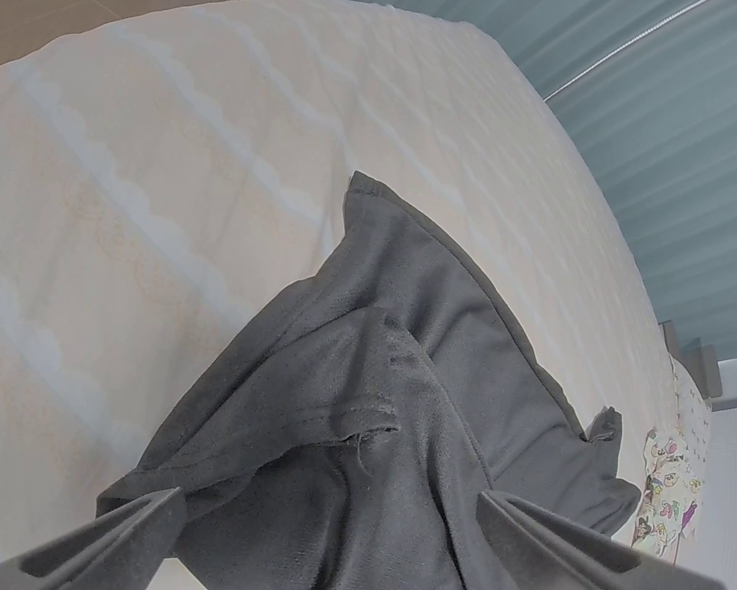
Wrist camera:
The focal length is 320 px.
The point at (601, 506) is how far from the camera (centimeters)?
Approximately 30.8 centimeters.
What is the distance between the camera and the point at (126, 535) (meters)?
0.047 meters from the camera.
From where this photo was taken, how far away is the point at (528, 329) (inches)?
About 11.9 inches from the camera.
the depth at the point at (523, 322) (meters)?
It's about 0.298 meters away.
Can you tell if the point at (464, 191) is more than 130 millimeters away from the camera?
Yes
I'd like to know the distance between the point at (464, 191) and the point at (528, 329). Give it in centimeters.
Looks like 15.0 centimeters.
